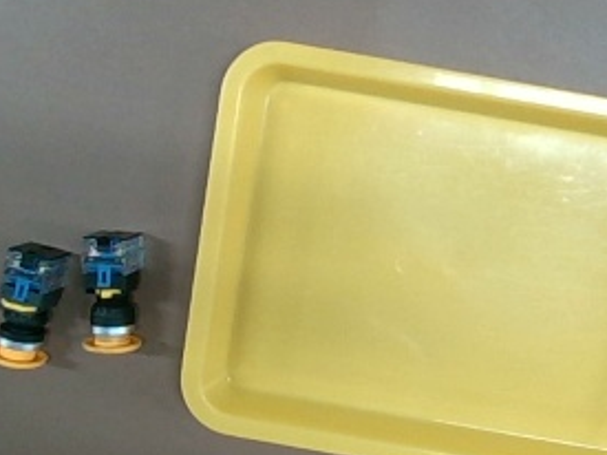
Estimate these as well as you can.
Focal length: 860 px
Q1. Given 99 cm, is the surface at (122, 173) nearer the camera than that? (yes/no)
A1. yes

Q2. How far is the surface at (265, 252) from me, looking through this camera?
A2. 59.8 cm

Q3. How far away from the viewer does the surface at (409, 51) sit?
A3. 56.5 cm

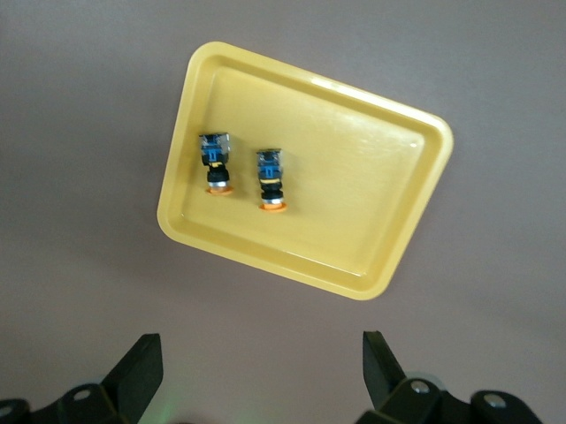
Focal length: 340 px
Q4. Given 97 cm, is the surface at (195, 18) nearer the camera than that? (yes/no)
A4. yes

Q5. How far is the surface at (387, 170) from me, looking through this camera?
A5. 44.9 cm

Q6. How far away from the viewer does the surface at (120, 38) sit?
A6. 42.7 cm

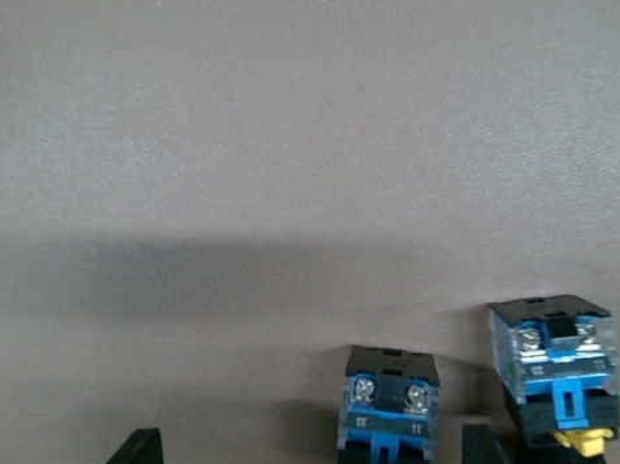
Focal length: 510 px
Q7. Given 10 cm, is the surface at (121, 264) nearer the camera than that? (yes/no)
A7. no

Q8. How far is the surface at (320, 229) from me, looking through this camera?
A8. 18.6 cm

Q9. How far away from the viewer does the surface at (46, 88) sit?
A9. 20.2 cm

